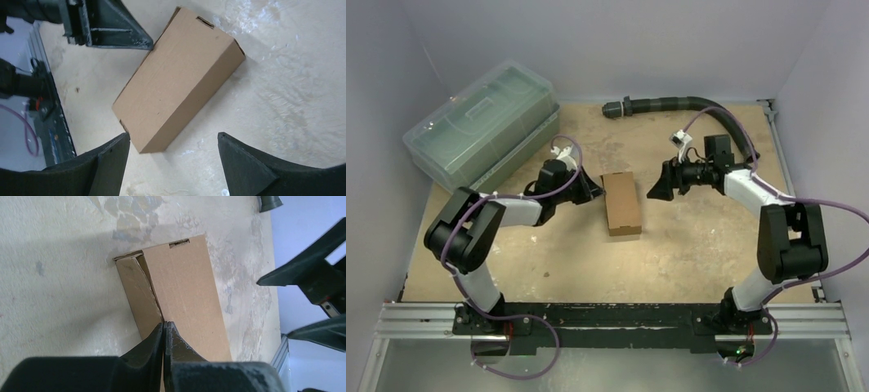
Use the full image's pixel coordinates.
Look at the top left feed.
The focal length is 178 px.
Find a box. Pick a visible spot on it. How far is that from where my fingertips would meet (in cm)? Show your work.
Where the fingertips would meet: pixel (174, 132), depth ≈ 14.8 cm
Box: pixel (175, 78), depth ≈ 21.8 cm
Ahead = object depth − fingertip depth = 21.8 − 14.8 = 7.0 cm
Right of the fingertips ≈ 0.1 cm
Down from the fingertips ≈ -5.4 cm
Straight-line distance = √(ahead² + right² + down²) = √(7.0² + 0.1² + (-5.4)²) = 8.8 cm
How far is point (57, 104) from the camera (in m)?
0.464
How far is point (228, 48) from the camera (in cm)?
19.0
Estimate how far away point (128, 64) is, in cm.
34.4
